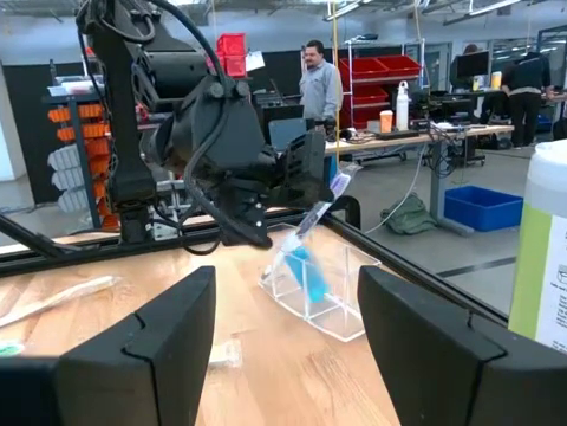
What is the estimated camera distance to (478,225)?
9.829 ft

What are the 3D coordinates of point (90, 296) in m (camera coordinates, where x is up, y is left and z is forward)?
(-0.122, 0.284, 0.535)

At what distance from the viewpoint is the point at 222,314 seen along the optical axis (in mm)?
474

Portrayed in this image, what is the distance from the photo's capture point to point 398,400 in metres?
0.086

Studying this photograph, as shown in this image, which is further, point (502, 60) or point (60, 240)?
point (502, 60)

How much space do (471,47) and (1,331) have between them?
5.766 meters

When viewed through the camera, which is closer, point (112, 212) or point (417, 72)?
point (112, 212)

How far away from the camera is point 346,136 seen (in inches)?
107.75

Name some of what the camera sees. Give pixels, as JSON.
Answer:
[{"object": "clear wrapper", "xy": [323, 208]}, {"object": "small clear plastic holder", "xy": [323, 285]}]

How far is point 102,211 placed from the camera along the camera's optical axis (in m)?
2.623

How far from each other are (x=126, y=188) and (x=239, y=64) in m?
1.787

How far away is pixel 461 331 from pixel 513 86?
582.1 cm

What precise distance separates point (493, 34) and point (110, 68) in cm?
572.1

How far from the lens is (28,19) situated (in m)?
4.132

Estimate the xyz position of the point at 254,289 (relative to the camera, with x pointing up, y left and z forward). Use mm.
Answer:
(-106, 42, 532)

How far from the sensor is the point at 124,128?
0.594 metres

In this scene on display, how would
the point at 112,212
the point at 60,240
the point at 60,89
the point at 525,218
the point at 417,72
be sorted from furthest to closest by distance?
the point at 417,72, the point at 60,89, the point at 60,240, the point at 112,212, the point at 525,218

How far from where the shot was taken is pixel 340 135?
273.5 centimetres
